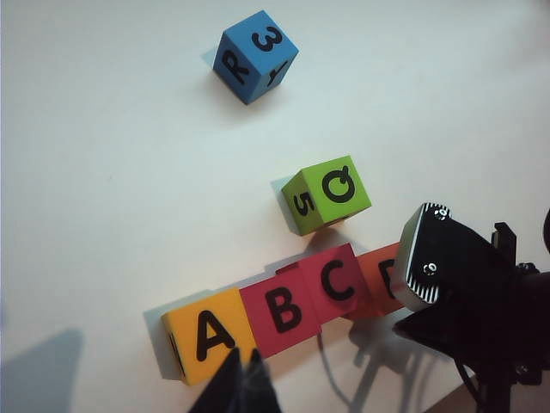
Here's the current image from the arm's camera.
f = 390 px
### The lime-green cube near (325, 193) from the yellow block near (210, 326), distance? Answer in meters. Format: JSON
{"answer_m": 0.140}

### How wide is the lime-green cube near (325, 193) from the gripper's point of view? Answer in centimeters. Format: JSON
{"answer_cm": 6.8}

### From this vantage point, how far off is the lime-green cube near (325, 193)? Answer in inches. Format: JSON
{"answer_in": 12.9}

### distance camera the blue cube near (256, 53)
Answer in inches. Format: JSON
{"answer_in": 13.5}

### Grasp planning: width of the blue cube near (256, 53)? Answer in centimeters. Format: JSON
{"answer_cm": 7.0}

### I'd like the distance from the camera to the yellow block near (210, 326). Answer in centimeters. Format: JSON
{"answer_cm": 26.4}

